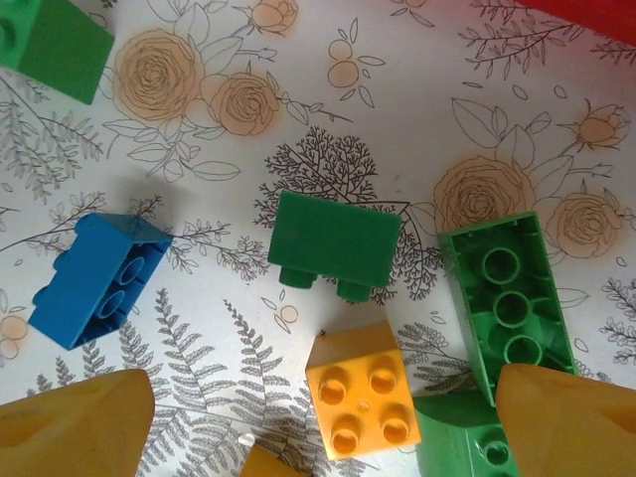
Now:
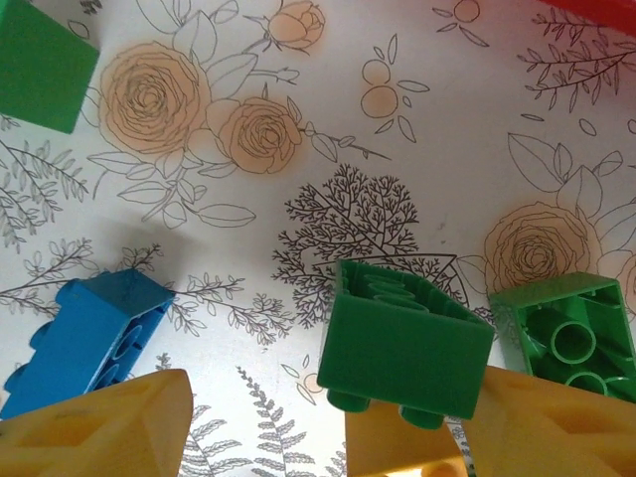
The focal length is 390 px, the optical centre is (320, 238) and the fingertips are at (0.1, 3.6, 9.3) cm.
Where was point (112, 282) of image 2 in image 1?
[120, 219]
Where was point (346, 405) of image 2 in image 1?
[290, 279]
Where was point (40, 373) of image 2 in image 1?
[59, 293]
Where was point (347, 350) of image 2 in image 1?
[289, 235]
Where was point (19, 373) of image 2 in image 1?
[42, 291]
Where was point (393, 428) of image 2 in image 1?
[345, 336]
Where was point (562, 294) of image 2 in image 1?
[489, 223]
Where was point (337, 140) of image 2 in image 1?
[308, 107]
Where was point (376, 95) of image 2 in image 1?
[340, 69]
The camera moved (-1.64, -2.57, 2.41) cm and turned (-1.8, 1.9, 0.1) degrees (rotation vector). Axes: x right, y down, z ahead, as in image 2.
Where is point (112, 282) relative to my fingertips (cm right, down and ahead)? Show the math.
Match in image 1: (120, 219)
Lens distortion: small
Corrected for the turn = (120, 219) rotated by (1.8, -1.9, -0.1) degrees = (103, 207)
Shift in y = 207 - 282 = -75 px
Pixels from centre = 207 - 238 = -31 px
Depth = (focal length · move down - pixels from centre · move ahead) / shift = (390 · (-2.57) - (-31) · 2.41) / (-75) = (-1002.3 - (-74.71)) / (-75) = -927.59 / (-75) = 12.4 cm
Right of the camera = (x - centre x) · depth / focal length = (112 - 320) · 12.4 / 390 = -6.6 cm
Down from the camera = (y - centre y) · depth / focal length = (282 - 238) · 12.4 / 390 = 1.4 cm
Offset = (right, down, depth) - fingertips = (-6.6, 1.4, 12.4) - (0.1, 3.6, 9.3) = (-6.7, -2.2, 3.1) cm
If I closed now, would that point be between the fingertips? no
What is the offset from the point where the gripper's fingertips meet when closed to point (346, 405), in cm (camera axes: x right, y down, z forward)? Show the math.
Match in image 1: (290, 279)
Lens distortion: small
Corrected for the turn = (290, 279) rotated by (1.8, -1.9, -0.1) degrees = (277, 267)
Shift in y = 267 - 405 = -138 px
Pixels from centre = 267 - 238 = 29 px
Depth = (focal length · move down - pixels from centre · move ahead) / shift = (390 · (-2.57) - 29 · 2.41) / (-138) = (-1002.3 - 69.89) / (-138) = -1072.19 / (-138) = 7.8 cm
Right of the camera = (x - centre x) · depth / focal length = (346 - 320) · 7.8 / 390 = 0.5 cm
Down from the camera = (y - centre y) · depth / focal length = (405 - 238) · 7.8 / 390 = 3.3 cm
Offset = (right, down, depth) - fingertips = (0.5, 3.3, 7.8) - (0.1, 3.6, 9.3) = (0.4, -0.3, -1.5) cm
If I closed now, would that point be between the fingertips? yes
